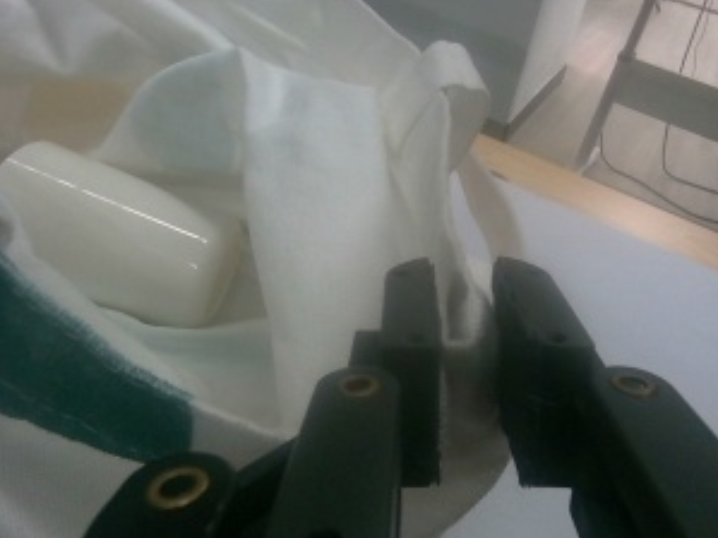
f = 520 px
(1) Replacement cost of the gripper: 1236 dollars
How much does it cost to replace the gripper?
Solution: 1236 dollars
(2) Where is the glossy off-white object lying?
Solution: inside the white cloth bag
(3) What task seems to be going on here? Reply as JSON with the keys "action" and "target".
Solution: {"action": "gripping or holding open the edge", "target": "white cloth bag"}
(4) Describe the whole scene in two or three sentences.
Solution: A black two-fingered gripper is at the edge of an open white cloth bag with a dark green patch, which sits on a white surface with a wooden edge. A glossy, rounded off-white object lies inside the bag. In the background there is a pale floor with dark cables and a grey frame.
(5) Estimate the distance between the camera and the spot at pixel x=512, y=49. Measure in centimetres.
Solution: 163.1
(6) Give me the depth of the spot at pixel x=546, y=371. Measure in centimetres.
Solution: 7.4
(7) between the spot at pixel x=565, y=109 and the spot at pixel x=507, y=279 which is further from camera
Solution: spot at pixel x=565, y=109
(8) Who is nearer to the camera, the point at x=114, y=231 or the spot at pixel x=623, y=426?
Solution: spot at pixel x=623, y=426
